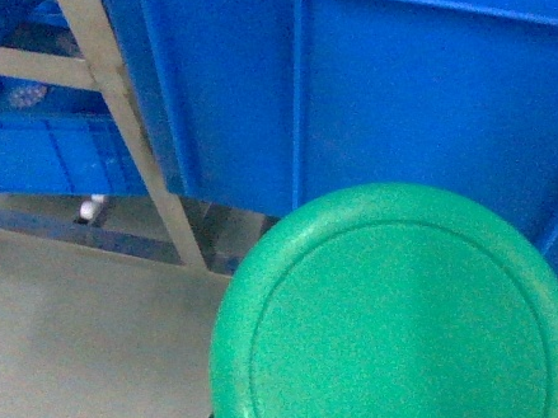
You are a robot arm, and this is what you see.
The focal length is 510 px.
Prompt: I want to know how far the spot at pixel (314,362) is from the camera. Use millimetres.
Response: 64 millimetres.

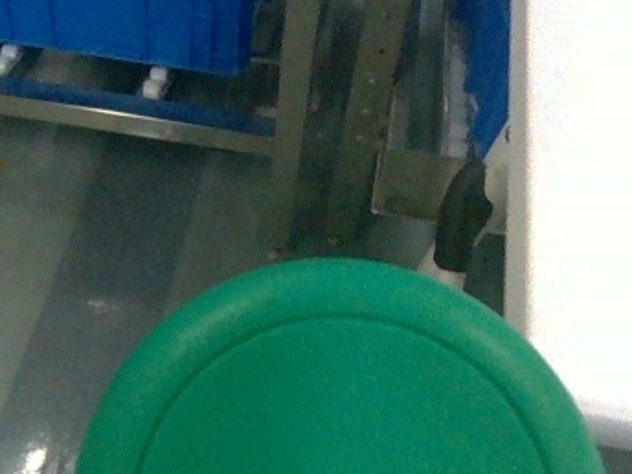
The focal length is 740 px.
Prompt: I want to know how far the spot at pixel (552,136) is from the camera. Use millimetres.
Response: 342 millimetres.

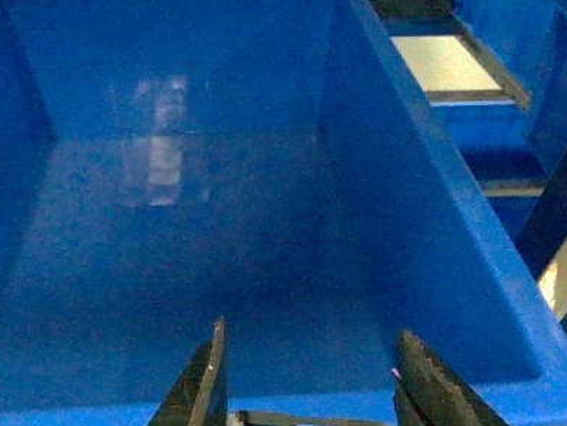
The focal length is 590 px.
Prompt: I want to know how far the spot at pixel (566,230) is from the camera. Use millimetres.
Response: 349 millimetres.

